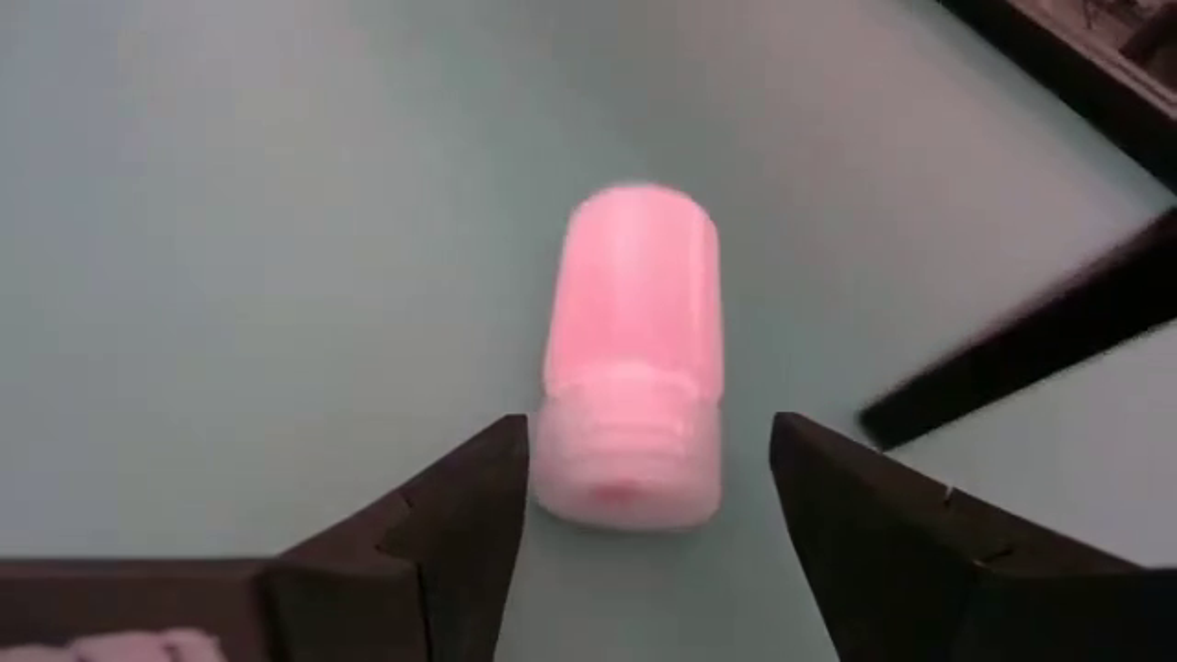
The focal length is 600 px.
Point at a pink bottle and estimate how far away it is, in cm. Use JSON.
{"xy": [628, 434], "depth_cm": 9.9}
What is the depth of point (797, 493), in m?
0.094
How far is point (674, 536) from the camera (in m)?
0.119
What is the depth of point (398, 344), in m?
0.127
